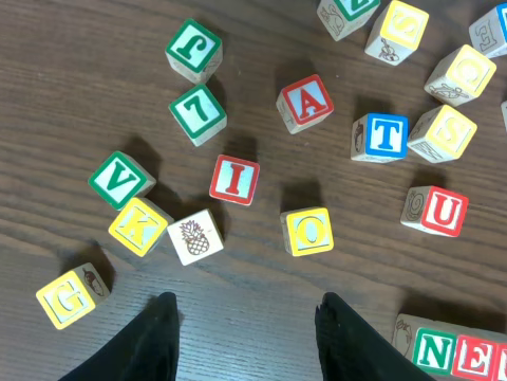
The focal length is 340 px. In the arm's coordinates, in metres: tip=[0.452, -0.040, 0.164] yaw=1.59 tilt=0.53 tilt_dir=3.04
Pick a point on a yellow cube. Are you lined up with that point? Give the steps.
Yellow cube: at (141, 223)
Where the gripper would land: (227, 249)
Gap right in the image ≈ -0.060 m
Gap up in the image ≈ 0.021 m
Image right, in the arm's axes = (cos(yaw), sin(yaw)) = (cos(1.59), sin(1.59)) = (-0.019, 1.000)
Image up, in the arm's axes = (-sin(yaw), cos(yaw)) = (-1.000, -0.019)
Move = gap right × image right + gap up × image up = -0.060 × (-0.019, 1.000) + 0.021 × (-1.000, -0.019) = (-0.020, -0.060) m
Goal = tip + move = (0.452, -0.040) + (-0.020, -0.060) = (0.432, -0.100) m
Length of the move = √((-0.020)² + (-0.060)²) = 0.063 m
Lined up (within 0.02 m)? 0.063 ≥ 0.02, so no
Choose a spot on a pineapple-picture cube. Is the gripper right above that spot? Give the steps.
Pineapple-picture cube: at (194, 233)
Where the gripper would land: (227, 249)
Gap right in the image ≈ -0.023 m
Gap up in the image ≈ 0.014 m
Image right, in the arm's axes = (cos(yaw), sin(yaw)) = (cos(1.59), sin(1.59)) = (-0.019, 1.000)
Image up, in the arm's axes = (-sin(yaw), cos(yaw)) = (-1.000, -0.019)
Move = gap right × image right + gap up × image up = -0.023 × (-0.019, 1.000) + 0.014 × (-1.000, -0.019) = (-0.014, -0.023) m
Goal = tip + move = (0.452, -0.040) + (-0.014, -0.023) = (0.438, -0.063) m
Length of the move = √((-0.014)² + (-0.023)²) = 0.027 m
Lined up (within 0.02 m)? 0.027 ≥ 0.02, so no
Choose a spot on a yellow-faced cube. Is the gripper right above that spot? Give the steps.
Yellow-faced cube: at (77, 291)
Where the gripper would land: (227, 249)
Gap right in the image ≈ -0.101 m
Gap up in the image ≈ -0.025 m
Image right, in the arm's axes = (cos(yaw), sin(yaw)) = (cos(1.59), sin(1.59)) = (-0.019, 1.000)
Image up, in the arm's axes = (-sin(yaw), cos(yaw)) = (-1.000, -0.019)
Move = gap right × image right + gap up × image up = -0.101 × (-0.019, 1.000) + (-0.025) × (-1.000, -0.019) = (0.027, -0.101) m
Goal = tip + move = (0.452, -0.040) + (0.027, -0.101) = (0.479, -0.141) m
Length of the move = √(0.027² + (-0.101)²) = 0.105 m
Lined up (within 0.02 m)? 0.105 ≥ 0.02, so no
